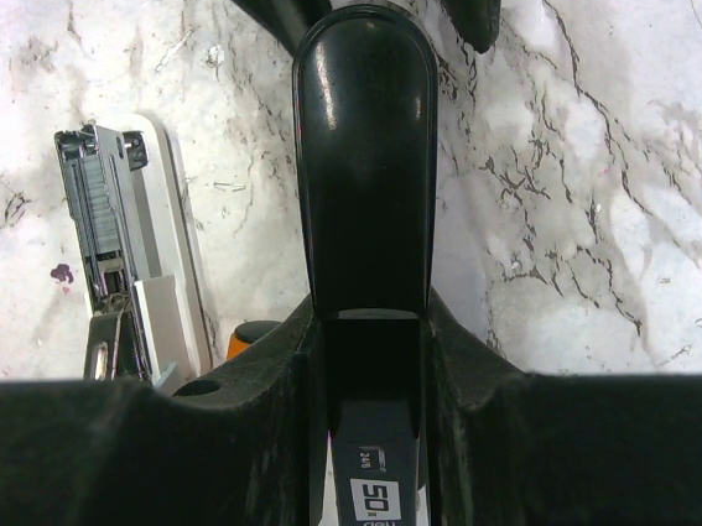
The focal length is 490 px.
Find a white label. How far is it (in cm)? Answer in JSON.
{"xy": [375, 498], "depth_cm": 13.5}
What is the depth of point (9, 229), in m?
0.193
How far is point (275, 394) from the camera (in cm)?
7.0
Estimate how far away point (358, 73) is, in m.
0.086
